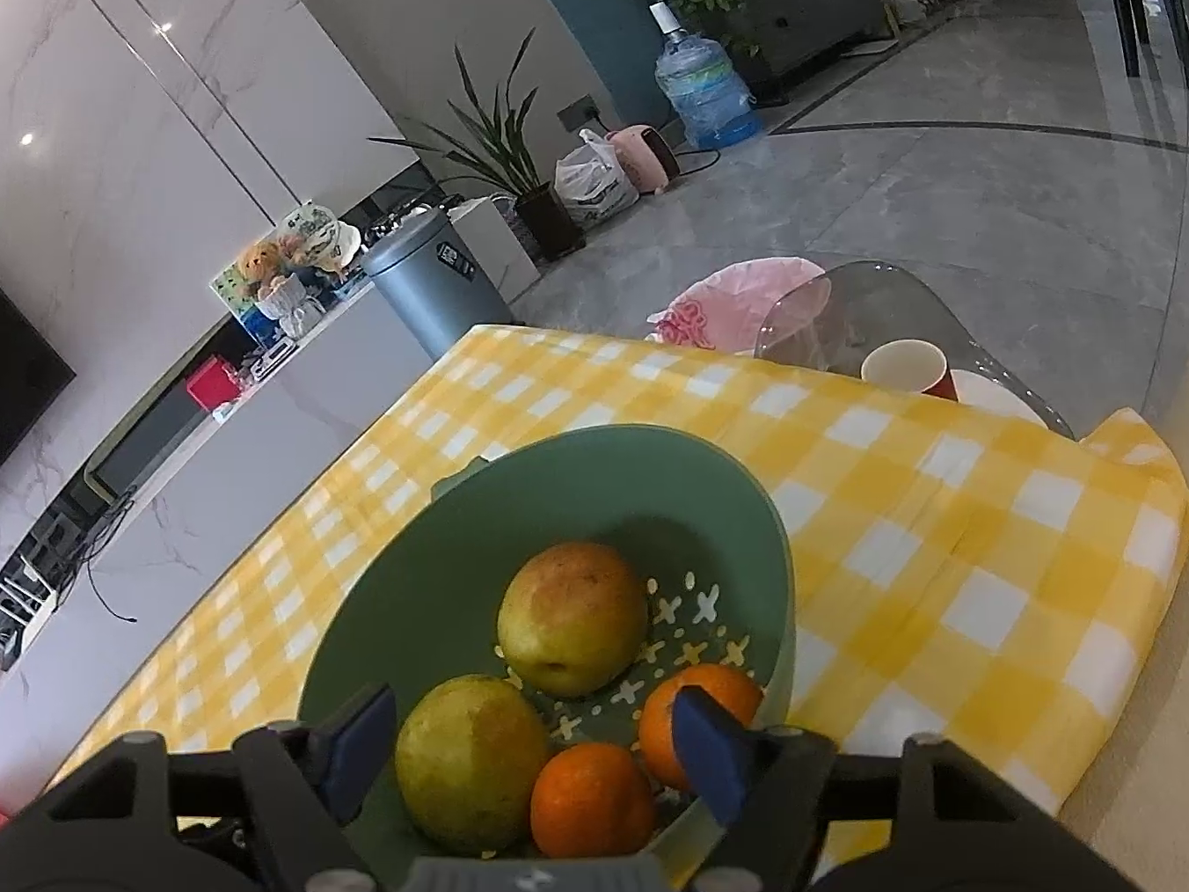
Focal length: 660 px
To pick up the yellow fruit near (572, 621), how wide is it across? About 2.3 inches.
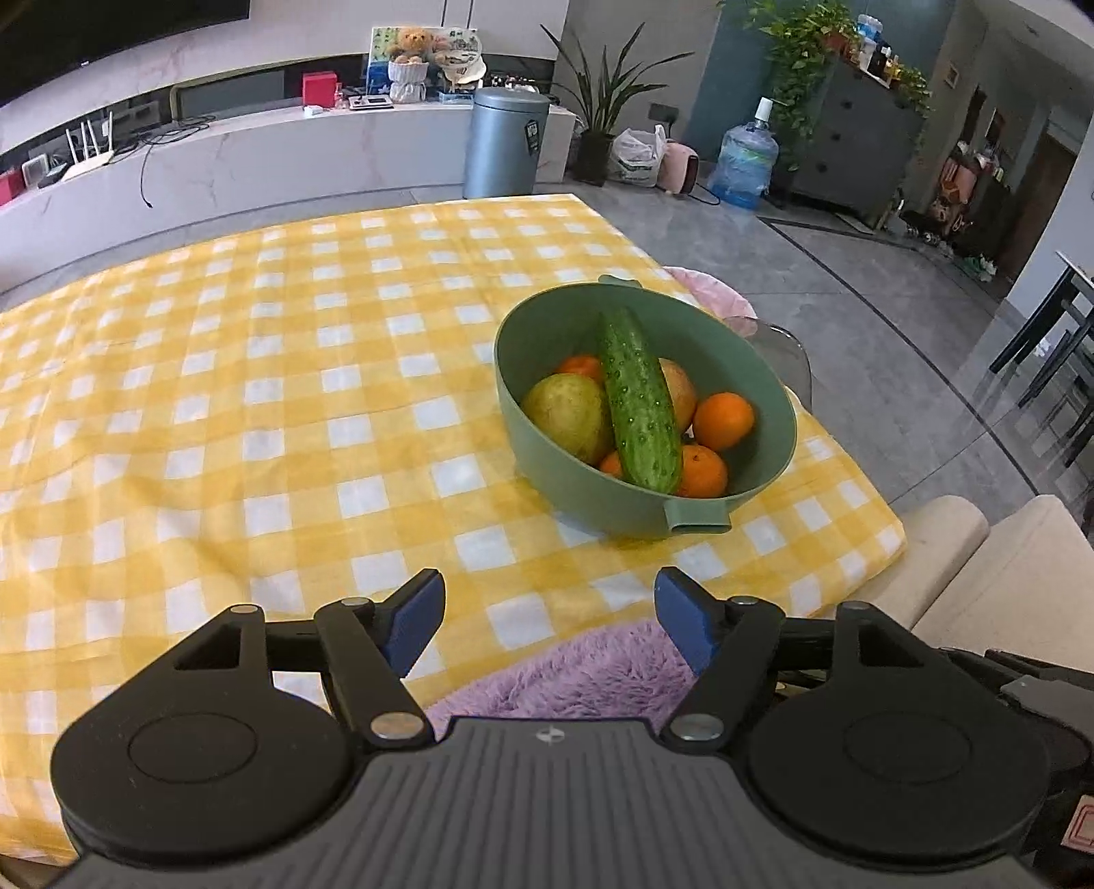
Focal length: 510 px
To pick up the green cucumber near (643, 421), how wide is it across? About 1.4 inches.
